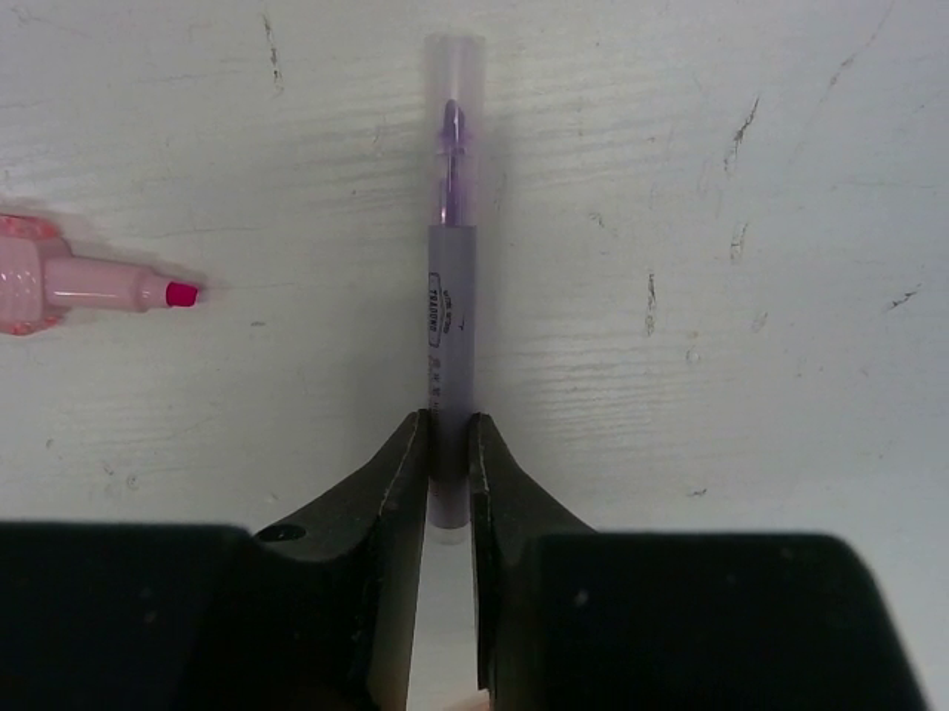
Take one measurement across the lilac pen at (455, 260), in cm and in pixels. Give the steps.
True size ≈ 11.5 cm
Opposite edges: (455, 36), (455, 528)
Size in pixels = 528 − 36 = 492 px
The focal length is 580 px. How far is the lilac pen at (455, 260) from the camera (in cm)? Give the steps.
Depth = focal length × true size / size in pixels = 580 × 11.5 / 492 = 13.6 cm
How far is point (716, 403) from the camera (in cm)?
15.1
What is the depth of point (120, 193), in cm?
13.2
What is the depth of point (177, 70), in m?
0.13
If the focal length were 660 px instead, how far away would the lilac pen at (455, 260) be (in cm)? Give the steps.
Depth = focal length × true size / size in pixels = 660 × 11.5 / 492 = 15.4 cm
